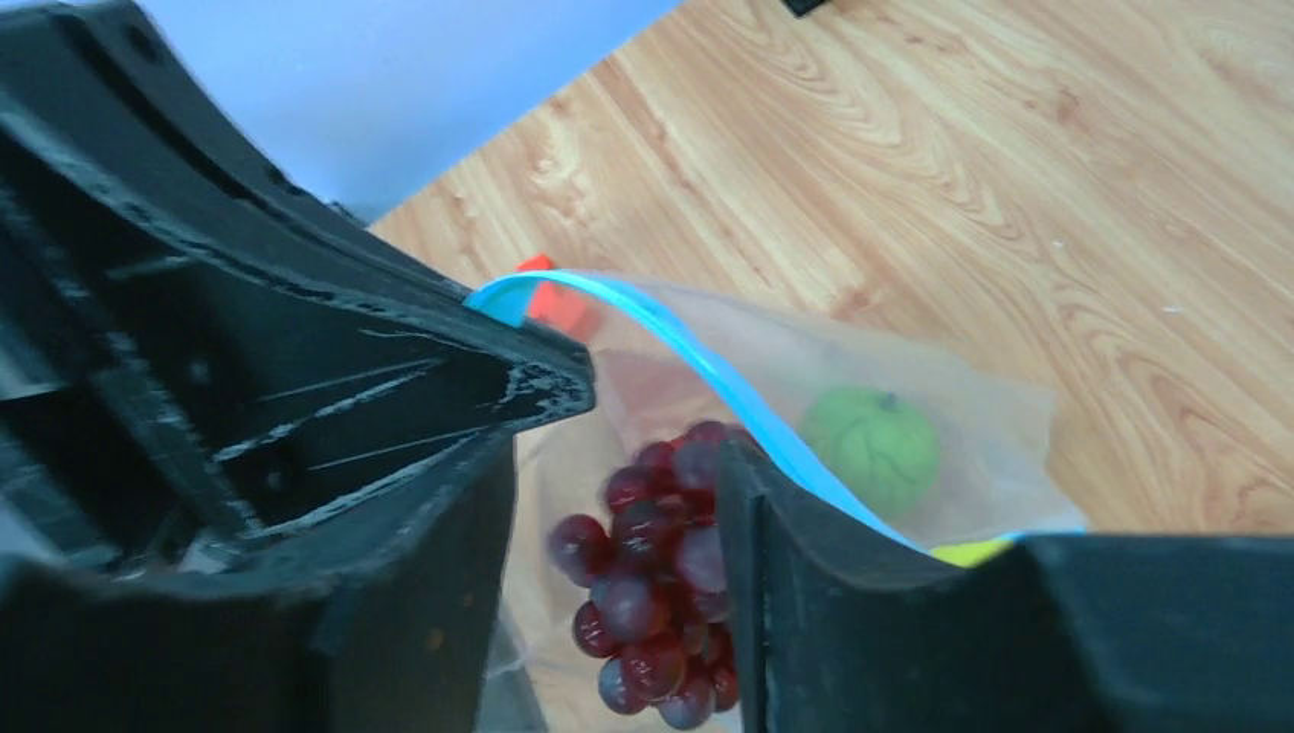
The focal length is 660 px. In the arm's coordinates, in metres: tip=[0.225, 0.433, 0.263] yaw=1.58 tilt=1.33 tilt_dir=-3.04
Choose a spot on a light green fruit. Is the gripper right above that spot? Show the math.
Light green fruit: at (869, 434)
Spot straight below the gripper: (781, 573)
Gap right in the image ≈ 0.057 m
Gap up in the image ≈ 0.071 m
Image right, in the arm's axes = (cos(yaw), sin(yaw)) = (cos(1.58), sin(1.58)) = (-0.009, 1.000)
Image up, in the arm's axes = (-sin(yaw), cos(yaw)) = (-1.000, -0.009)
Move = gap right · image right + gap up · image up = 0.057 · (-0.009, 1.000) + 0.071 · (-1.000, -0.009) = (-0.072, 0.056) m
Target = tip + move = (0.225, 0.433) + (-0.072, 0.056) = (0.153, 0.489) m
Length of the move = √((-0.072)² + 0.056²) = 0.091 m
Lined up (within 0.02 m)? 0.091 ≥ 0.02, so no
